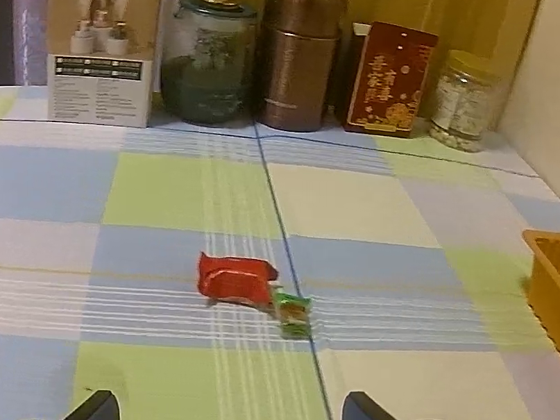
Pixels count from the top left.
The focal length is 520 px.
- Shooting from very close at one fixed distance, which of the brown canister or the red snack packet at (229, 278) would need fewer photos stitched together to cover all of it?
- the red snack packet
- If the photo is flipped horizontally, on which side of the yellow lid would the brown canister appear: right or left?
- right
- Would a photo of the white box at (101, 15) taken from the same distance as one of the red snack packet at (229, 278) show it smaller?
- no
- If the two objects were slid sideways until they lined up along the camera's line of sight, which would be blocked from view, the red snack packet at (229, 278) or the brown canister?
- the brown canister
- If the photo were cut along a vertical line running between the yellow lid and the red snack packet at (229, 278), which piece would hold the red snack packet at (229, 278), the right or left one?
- left
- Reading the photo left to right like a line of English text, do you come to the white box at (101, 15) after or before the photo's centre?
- before
